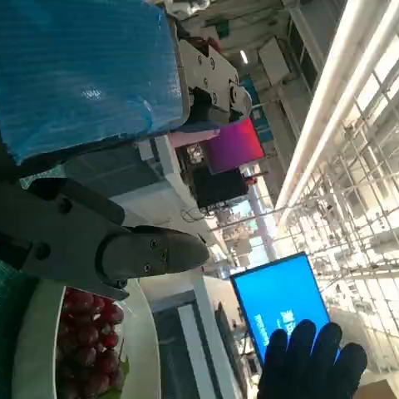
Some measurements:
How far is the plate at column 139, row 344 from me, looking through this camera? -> Approx. 0.44 meters
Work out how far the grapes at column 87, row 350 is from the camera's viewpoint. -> Approx. 0.29 meters
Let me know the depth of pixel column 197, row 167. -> Approx. 2.28 meters
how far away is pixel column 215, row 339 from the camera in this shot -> Approx. 1.23 meters
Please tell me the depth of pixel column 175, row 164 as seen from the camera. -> Approx. 1.65 meters
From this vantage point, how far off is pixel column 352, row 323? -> Approx. 5.41 meters
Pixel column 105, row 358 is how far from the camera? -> Approx. 0.30 meters
